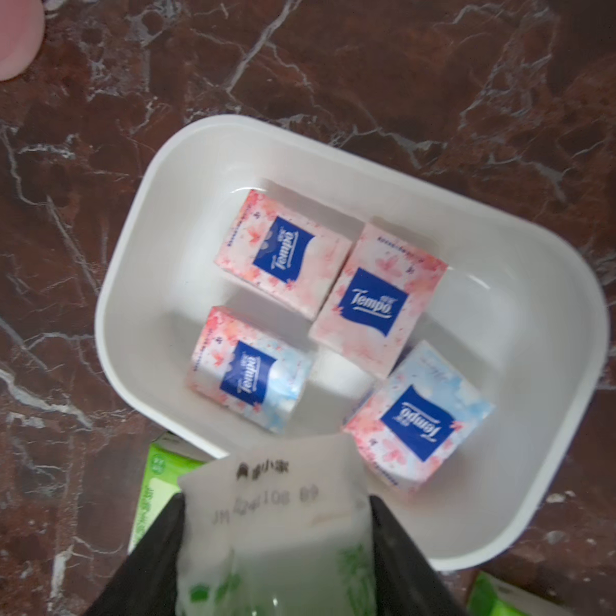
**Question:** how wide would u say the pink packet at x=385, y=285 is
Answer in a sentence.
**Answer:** In reality, the pink packet at x=385, y=285 is 2.0 inches wide.

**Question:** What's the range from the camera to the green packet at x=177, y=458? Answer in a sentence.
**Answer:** In camera coordinates, the green packet at x=177, y=458 has a depth of 9.2 inches.

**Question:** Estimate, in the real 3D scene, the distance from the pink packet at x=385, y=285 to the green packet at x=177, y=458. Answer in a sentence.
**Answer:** The pink packet at x=385, y=285 and the green packet at x=177, y=458 sit about 6.7 inches from each other.

